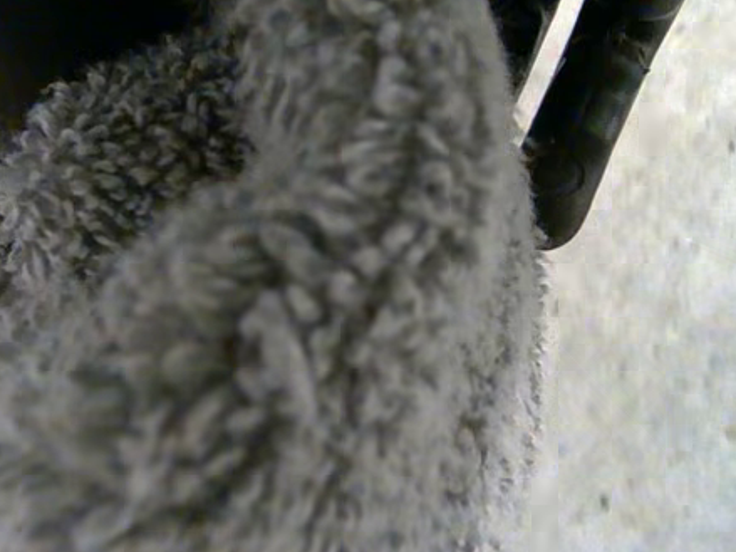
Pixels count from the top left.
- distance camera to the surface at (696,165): 20.8 inches.
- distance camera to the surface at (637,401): 18.6 inches.
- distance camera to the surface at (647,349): 19.1 inches.
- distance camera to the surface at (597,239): 19.7 inches.
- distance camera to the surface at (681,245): 20.0 inches.
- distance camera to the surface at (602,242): 19.7 inches.
